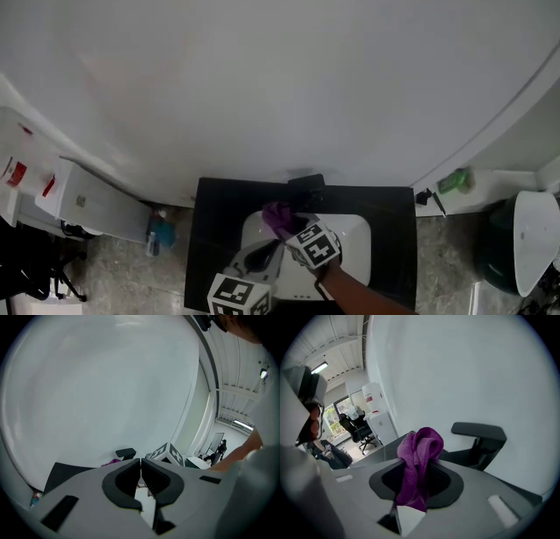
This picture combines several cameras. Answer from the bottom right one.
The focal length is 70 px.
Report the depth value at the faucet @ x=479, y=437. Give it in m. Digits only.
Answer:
0.085
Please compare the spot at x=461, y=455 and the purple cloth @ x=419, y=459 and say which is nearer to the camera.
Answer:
purple cloth @ x=419, y=459
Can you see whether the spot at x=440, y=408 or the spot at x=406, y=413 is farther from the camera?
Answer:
spot at x=406, y=413
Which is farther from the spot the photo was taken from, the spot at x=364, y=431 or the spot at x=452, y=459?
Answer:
spot at x=364, y=431
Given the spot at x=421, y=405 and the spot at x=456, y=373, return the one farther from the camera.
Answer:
spot at x=421, y=405
